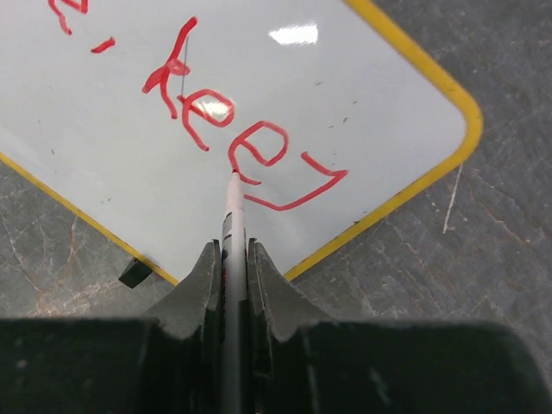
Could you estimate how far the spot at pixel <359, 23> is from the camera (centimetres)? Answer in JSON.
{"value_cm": 14.7}
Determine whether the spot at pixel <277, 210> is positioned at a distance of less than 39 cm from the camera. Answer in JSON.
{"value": true}
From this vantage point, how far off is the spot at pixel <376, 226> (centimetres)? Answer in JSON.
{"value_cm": 32.8}
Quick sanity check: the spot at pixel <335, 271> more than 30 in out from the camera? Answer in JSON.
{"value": false}
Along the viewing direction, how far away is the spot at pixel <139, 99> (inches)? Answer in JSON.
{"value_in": 7.3}
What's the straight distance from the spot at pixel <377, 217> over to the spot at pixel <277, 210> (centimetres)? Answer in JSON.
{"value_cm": 5.2}
